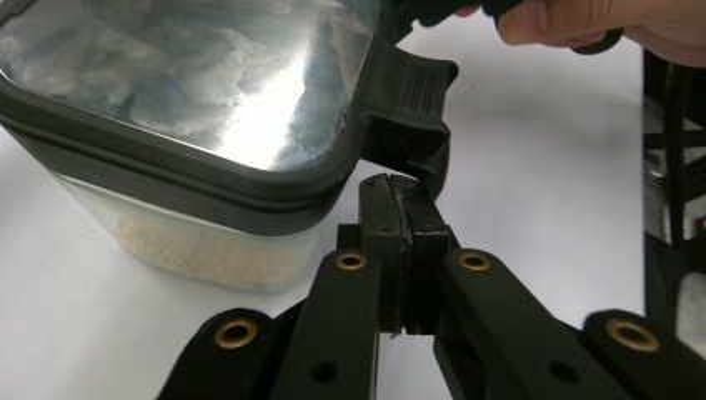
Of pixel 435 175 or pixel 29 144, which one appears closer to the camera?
pixel 29 144

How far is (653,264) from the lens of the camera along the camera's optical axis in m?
0.234

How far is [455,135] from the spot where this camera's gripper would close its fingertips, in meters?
0.105

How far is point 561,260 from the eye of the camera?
178 mm

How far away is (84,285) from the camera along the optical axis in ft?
0.416

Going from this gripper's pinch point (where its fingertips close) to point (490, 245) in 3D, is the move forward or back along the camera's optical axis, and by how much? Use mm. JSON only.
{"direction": "forward", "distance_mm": 61}

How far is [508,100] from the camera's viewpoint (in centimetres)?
22.0

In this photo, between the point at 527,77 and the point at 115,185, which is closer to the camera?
the point at 115,185

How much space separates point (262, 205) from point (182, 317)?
0.084 meters

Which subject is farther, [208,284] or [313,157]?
[208,284]

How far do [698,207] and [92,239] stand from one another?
5.111 ft

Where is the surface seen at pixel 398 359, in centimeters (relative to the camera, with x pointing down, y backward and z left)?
(6.2, -14.0, -1.8)

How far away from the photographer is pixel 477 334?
0.195 feet

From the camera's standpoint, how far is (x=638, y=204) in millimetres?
207

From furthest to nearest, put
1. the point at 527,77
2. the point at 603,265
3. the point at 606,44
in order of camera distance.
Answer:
1. the point at 527,77
2. the point at 603,265
3. the point at 606,44

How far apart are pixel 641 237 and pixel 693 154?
1.335m

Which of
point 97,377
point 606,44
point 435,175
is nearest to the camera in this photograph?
point 435,175

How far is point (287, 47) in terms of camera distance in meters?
0.084

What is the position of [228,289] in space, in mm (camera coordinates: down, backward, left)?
(34, -137, 47)

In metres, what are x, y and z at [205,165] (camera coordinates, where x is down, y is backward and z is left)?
(-0.006, -0.066, 0.027)

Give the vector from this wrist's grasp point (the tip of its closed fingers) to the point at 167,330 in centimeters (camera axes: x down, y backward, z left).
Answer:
(4.4, -1.5, 7.5)

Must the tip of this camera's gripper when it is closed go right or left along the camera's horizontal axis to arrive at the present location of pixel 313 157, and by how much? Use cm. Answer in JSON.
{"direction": "left", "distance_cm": 1.8}

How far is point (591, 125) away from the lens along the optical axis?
22.8 cm

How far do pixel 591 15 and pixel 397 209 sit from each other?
9.8 centimetres

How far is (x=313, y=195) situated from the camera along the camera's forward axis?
72 millimetres

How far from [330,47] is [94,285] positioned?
11.7cm

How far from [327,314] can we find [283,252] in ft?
0.152
